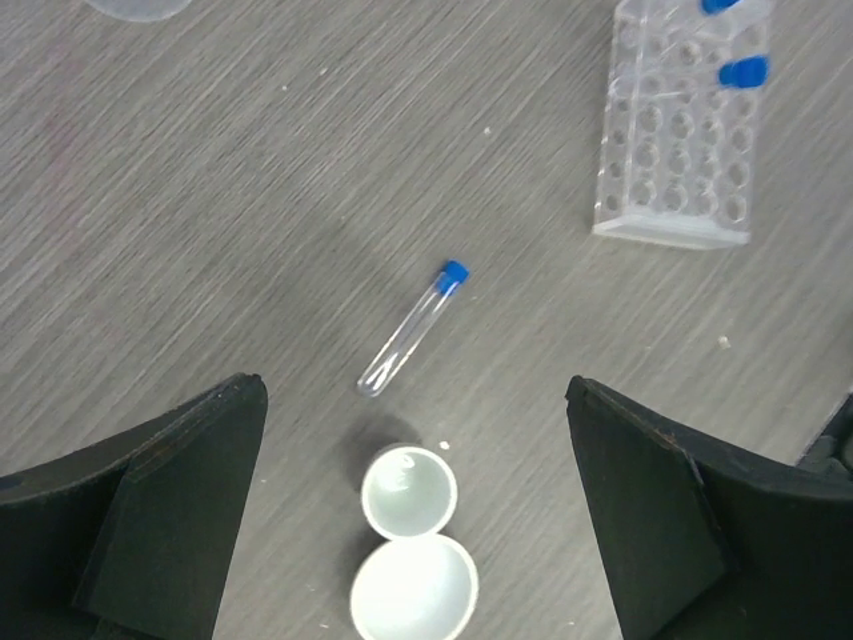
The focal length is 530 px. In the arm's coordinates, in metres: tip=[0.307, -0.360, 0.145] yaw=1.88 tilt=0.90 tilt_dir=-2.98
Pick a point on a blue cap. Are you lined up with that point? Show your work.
Blue cap: at (455, 274)
Going straight down, the gripper lands at: (372, 359)
Offset right in the picture: about 0.042 m
Offset up in the picture: about 0.044 m
Picture right, in the arm's axes = (cos(yaw), sin(yaw)) = (cos(1.88), sin(1.88)) = (-0.304, 0.953)
Picture up, in the arm's axes = (-sin(yaw), cos(yaw)) = (-0.953, -0.304)
Move = offset right * picture right + offset up * picture up = 0.042 * (-0.304, 0.953) + 0.044 * (-0.953, -0.304) = (-0.055, 0.027) m
Target = tip + move = (0.307, -0.360) + (-0.055, 0.027) = (0.252, -0.333) m
Distance to move = sqrt((-0.055)^2 + 0.027^2) = 0.061 m
Lined up (within 0.02 m)? 0.061 >= 0.02, so no
